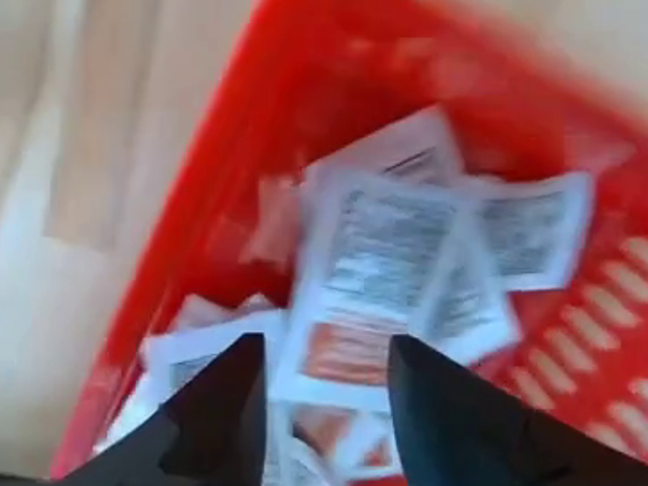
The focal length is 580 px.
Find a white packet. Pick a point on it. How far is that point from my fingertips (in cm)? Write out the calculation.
Where the fingertips would meet: pixel (336, 366), depth ≈ 11.0 cm
White packet: pixel (534, 213), depth ≈ 12.0 cm
Forward = object depth - fingertip depth = 12.0 - 11.0 = 1.0 cm
Right of the fingertips ≈ 4.2 cm
Down from the fingertips ≈ -3.0 cm
Straight-line distance = sqrt(forward^2 + right^2 + down^2) = sqrt(1.0^2 + 4.2^2 + (-3.0)^2) = 5.3 cm
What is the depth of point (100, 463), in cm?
6.0
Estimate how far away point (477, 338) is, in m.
0.13
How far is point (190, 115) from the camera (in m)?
0.12
